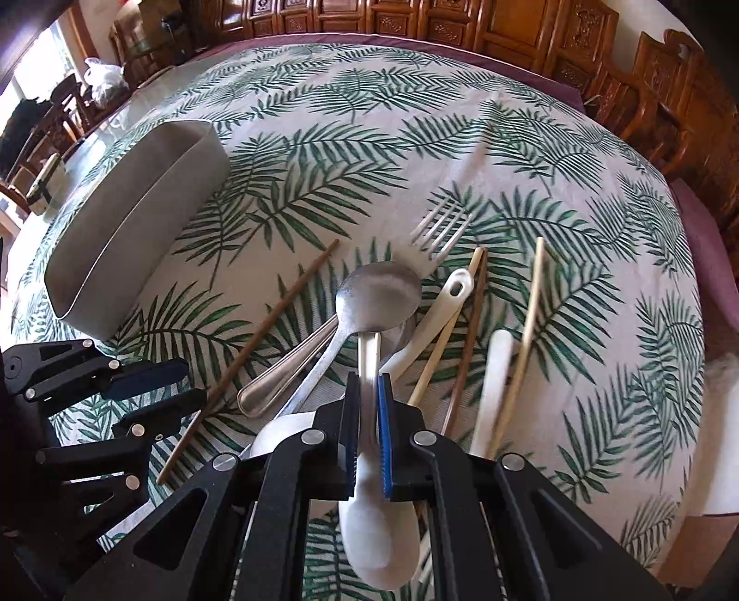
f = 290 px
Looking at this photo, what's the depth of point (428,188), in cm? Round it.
That's 21 cm.
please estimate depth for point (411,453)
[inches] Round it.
About 3 in.
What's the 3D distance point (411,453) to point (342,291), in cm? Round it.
Best guess: 10 cm.
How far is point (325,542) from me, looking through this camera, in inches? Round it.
It's 5 in away.
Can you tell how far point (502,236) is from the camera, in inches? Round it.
It's 7 in away.
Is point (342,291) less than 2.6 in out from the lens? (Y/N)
N
